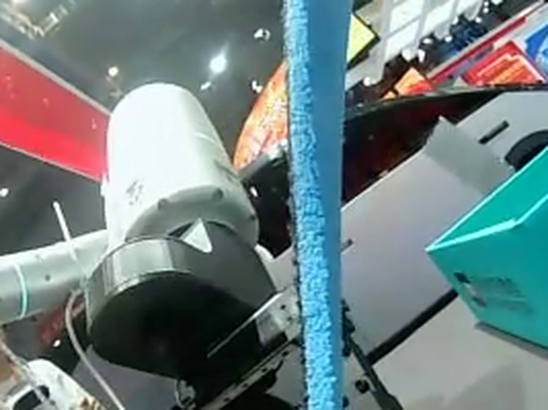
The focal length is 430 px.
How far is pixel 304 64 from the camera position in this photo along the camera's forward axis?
0.256ft

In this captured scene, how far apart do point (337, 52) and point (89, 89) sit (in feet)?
21.136

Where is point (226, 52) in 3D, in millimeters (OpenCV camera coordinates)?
(-767, -2374, 6454)

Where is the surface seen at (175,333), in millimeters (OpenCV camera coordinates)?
(-48, 59, 198)

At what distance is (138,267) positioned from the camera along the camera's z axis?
0.180 meters

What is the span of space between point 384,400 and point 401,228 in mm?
2443

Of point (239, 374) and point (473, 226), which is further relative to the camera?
point (473, 226)

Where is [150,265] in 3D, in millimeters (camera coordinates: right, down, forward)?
(-53, 24, 180)

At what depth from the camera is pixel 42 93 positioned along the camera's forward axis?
5229 millimetres

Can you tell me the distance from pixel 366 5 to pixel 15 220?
6.602 metres

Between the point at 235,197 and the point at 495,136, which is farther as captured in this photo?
the point at 495,136

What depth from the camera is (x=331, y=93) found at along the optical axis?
78 millimetres

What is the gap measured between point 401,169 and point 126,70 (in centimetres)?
471.7

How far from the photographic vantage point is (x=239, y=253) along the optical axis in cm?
25.2

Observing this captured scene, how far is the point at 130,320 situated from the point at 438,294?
8.278 ft

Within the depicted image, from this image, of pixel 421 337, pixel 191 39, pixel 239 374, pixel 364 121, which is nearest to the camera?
pixel 239 374

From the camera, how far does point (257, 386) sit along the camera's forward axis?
0.698 feet

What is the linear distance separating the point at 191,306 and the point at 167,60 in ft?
21.313

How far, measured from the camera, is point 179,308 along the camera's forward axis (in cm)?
19.1

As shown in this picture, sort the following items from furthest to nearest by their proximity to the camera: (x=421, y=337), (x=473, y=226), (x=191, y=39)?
(x=191, y=39) → (x=421, y=337) → (x=473, y=226)

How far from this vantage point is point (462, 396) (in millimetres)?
406

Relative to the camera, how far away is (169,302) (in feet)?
0.612

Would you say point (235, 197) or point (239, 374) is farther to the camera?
point (235, 197)
